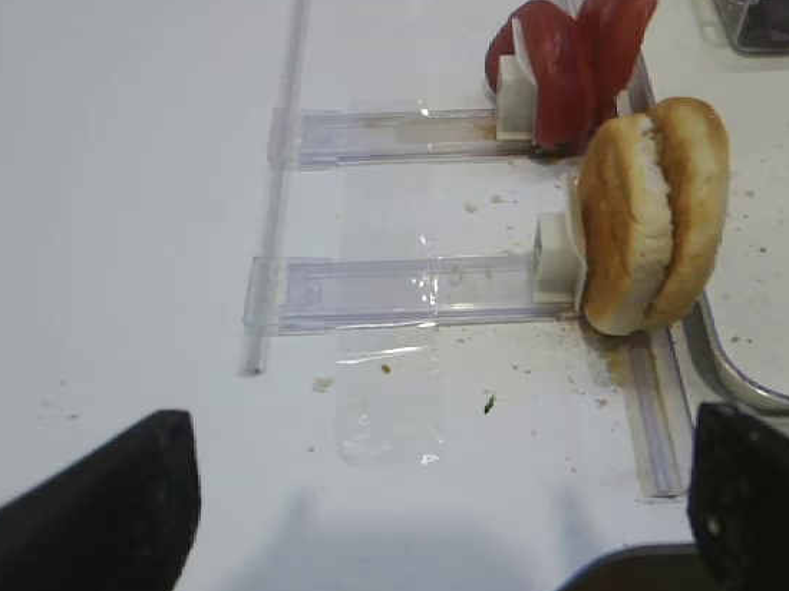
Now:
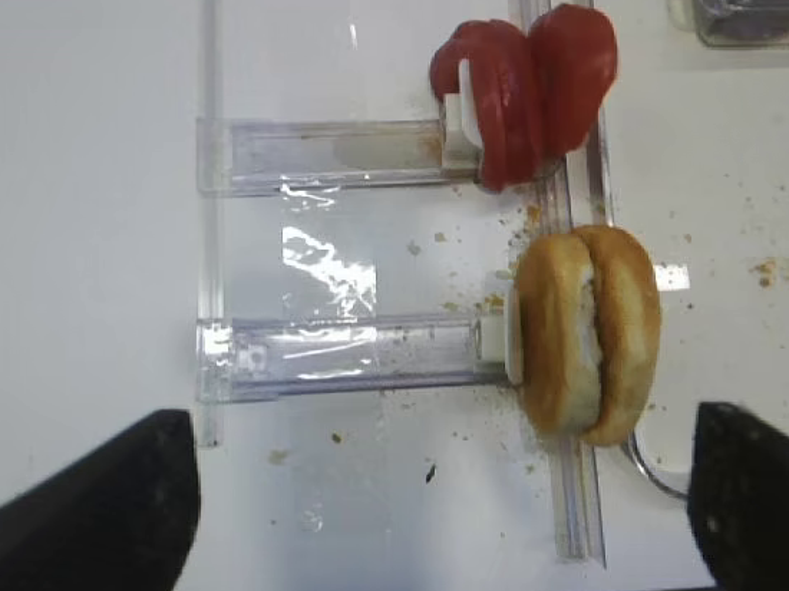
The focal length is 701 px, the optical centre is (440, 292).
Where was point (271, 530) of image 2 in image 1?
[309, 457]
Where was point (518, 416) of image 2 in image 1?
[585, 352]
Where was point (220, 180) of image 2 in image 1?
[289, 154]
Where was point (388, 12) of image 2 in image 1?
[448, 43]
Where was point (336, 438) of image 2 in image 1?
[385, 369]
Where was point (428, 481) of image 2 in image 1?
[486, 412]
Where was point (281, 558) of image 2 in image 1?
[318, 488]
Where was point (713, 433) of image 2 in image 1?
on the gripper
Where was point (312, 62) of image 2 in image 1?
[380, 75]
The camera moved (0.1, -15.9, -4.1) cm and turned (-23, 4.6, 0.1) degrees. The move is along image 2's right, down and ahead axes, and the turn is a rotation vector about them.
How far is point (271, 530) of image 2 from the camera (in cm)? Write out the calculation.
In image 1: (309, 457)
Lens distortion: small
Corrected for the turn = (309, 457) rotated by (23, -4.6, -0.1) degrees = (251, 172)
Shift in y = 172 − 530 = -358 px
Pixels from centre = 172 − 292 = -120 px
Depth = (focal length × move down − pixels from centre × move ahead) ÷ shift = (701 × (-15.9) − (-120) × (-4.1)) ÷ (-358) = (-11145.9 − 492) ÷ (-358) = -11637.9 ÷ (-358) = 32.5 cm
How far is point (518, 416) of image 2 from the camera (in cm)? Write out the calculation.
In image 1: (585, 352)
Lens distortion: small
Corrected for the turn = (585, 352) rotated by (23, -4.6, -0.1) degrees = (532, 64)
Shift in y = 64 − 416 = -352 px
Pixels from centre = 64 − 292 = -228 px
Depth = (focal length × move down − pixels from centre × move ahead) ÷ shift = (701 × (-15.9) − (-228) × (-4.1)) ÷ (-352) = (-11145.9 − 934.8) ÷ (-352) = -12080.7 ÷ (-352) = 34.3 cm
